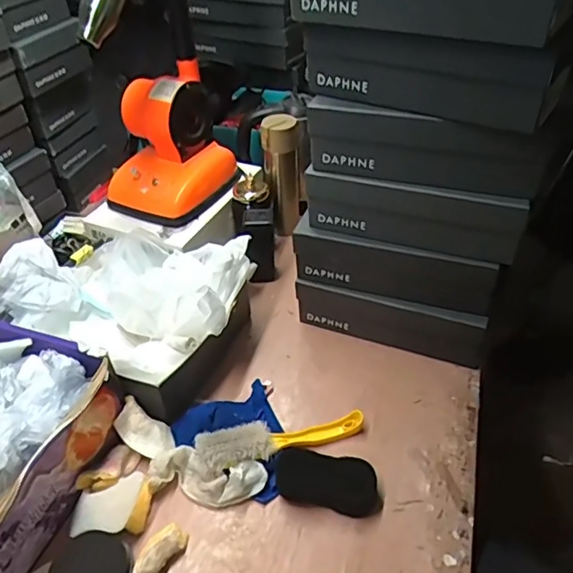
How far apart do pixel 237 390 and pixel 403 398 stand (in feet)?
0.839

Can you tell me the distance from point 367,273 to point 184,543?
0.437m

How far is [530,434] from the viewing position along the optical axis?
131.1 centimetres

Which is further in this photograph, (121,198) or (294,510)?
(121,198)

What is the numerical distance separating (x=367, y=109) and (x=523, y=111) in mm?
192

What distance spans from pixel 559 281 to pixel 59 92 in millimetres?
1058

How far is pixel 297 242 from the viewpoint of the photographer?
32.34 inches

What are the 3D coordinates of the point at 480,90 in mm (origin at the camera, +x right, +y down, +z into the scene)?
(226, -228, 642)

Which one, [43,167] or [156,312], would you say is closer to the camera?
[156,312]

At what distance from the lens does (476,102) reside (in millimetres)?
660

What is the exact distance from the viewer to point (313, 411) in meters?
0.798

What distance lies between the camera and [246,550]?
2.171ft

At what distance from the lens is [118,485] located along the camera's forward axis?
67.5 cm

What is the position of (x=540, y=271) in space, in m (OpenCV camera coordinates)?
(0.505, -0.029, 1.093)

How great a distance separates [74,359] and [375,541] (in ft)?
1.431

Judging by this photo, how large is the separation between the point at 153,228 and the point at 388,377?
46.8 cm

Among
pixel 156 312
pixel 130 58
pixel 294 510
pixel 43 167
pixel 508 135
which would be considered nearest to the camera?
pixel 508 135

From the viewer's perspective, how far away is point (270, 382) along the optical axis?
0.838 meters

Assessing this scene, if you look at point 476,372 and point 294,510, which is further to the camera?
point 476,372

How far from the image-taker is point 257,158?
111.9 cm

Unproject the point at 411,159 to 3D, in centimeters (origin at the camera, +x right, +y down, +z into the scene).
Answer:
(15.9, -16.2, 70.2)

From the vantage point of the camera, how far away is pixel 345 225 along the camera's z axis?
2.603ft

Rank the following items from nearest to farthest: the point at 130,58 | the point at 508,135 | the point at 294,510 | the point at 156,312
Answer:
the point at 508,135 → the point at 294,510 → the point at 156,312 → the point at 130,58
